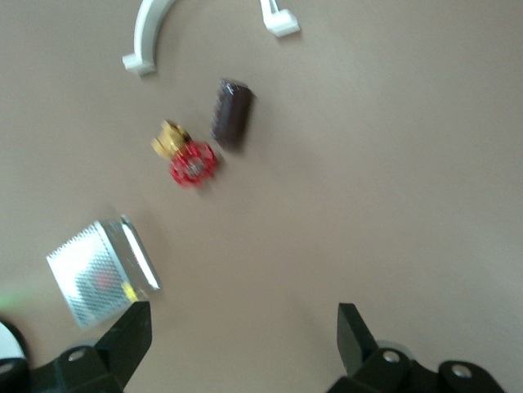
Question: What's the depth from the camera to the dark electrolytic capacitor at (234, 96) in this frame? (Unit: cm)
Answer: 31.5 centimetres.

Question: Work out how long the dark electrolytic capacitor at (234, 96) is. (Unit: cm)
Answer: 6.6 centimetres.

